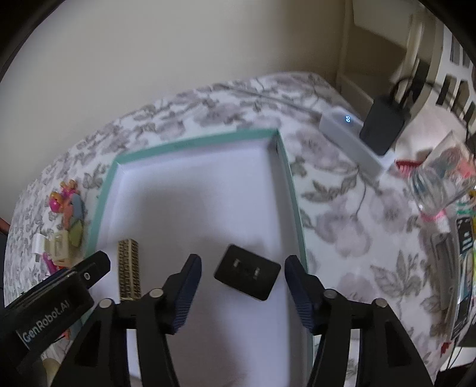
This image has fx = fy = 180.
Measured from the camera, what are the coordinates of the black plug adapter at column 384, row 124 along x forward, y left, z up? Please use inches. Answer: (5.4, -6.1, 3.6)
